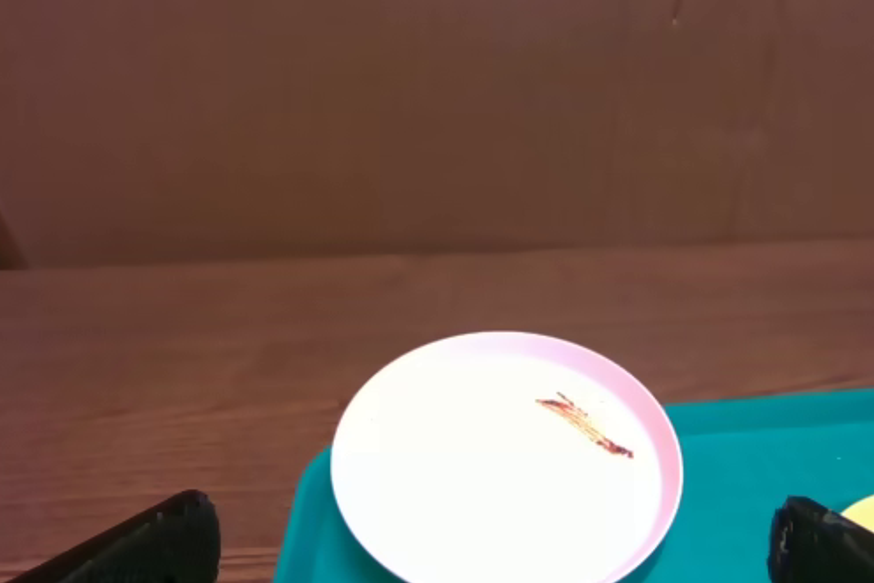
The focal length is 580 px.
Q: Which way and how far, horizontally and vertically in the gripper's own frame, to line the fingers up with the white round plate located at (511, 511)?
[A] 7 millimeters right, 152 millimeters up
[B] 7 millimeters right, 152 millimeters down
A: B
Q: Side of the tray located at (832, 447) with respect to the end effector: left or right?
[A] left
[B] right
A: B
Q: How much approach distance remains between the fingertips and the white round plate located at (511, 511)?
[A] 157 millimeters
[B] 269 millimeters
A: A
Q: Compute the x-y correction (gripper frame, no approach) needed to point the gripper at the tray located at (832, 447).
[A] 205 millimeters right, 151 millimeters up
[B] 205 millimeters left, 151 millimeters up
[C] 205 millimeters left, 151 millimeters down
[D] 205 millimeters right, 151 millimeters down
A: D
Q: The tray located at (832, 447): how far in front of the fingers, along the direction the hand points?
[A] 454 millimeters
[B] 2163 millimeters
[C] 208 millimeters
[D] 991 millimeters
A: C
